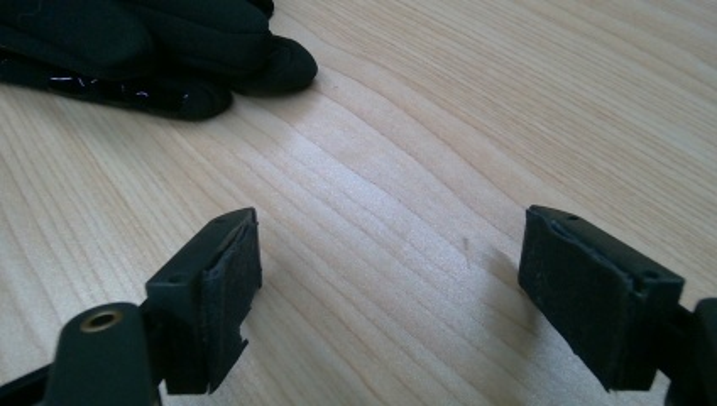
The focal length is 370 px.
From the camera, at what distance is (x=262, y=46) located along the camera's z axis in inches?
4.92

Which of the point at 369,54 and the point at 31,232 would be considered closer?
the point at 31,232

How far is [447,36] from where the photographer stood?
157mm

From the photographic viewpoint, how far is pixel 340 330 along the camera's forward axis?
0.098 m

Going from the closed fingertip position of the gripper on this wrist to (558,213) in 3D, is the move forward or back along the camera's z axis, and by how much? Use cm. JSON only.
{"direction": "back", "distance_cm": 2.8}

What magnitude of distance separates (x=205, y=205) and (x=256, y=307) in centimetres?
3.7

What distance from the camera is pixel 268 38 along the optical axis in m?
0.126

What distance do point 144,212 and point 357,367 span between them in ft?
0.263

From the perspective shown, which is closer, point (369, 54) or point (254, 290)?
point (254, 290)

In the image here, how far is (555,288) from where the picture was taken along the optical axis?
0.077 metres

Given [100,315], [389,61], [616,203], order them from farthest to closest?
[389,61] → [616,203] → [100,315]

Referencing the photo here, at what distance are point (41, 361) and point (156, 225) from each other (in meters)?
0.043

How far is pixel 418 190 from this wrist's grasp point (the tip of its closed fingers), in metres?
0.016

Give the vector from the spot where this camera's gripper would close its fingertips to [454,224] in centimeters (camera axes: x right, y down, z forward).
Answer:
(2.1, 0.0, 0.1)

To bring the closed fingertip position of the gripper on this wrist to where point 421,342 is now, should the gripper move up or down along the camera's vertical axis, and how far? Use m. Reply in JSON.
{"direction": "down", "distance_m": 0.030}

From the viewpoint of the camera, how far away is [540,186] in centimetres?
12.0

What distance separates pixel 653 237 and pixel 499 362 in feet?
0.209

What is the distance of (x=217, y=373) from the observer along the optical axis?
64 millimetres

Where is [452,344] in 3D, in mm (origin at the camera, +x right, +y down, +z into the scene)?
(25, 37, 96)

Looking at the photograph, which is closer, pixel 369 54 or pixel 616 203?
pixel 616 203

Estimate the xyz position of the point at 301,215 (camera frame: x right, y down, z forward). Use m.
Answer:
(-0.017, 0.004, 0.114)

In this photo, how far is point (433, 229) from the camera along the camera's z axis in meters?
0.112

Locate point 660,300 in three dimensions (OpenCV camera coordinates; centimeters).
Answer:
(4.8, 1.6, 5.8)

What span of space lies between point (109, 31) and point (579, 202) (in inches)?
6.22

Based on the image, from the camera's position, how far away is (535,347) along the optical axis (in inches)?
3.75

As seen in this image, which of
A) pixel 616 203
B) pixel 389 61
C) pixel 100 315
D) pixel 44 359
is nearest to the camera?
pixel 100 315

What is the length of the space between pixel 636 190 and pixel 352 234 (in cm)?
9.4
